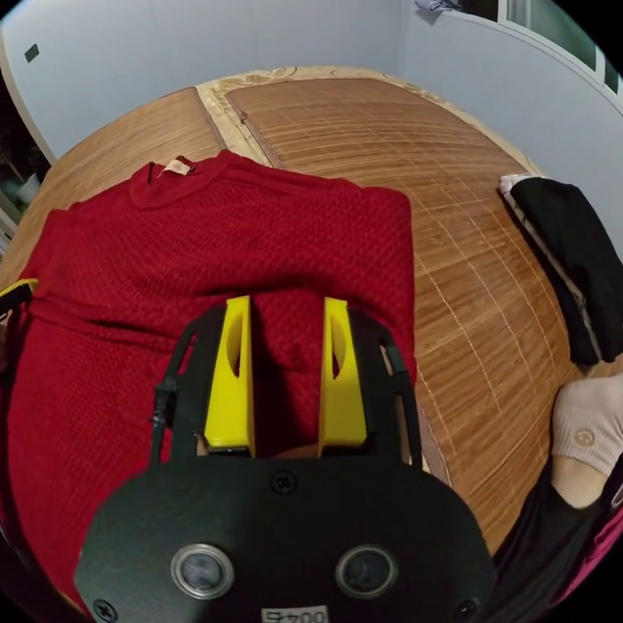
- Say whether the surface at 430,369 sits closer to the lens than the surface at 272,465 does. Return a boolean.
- false
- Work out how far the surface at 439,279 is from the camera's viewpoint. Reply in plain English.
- I'd estimate 0.209 m.
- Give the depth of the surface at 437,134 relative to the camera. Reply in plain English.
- Depth: 0.372 m.
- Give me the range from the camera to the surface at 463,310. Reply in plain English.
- I'd say 0.195 m.
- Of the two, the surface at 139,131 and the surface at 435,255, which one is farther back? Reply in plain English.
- That would be the surface at 139,131.
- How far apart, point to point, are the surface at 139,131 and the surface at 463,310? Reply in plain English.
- Approximately 0.872 m.
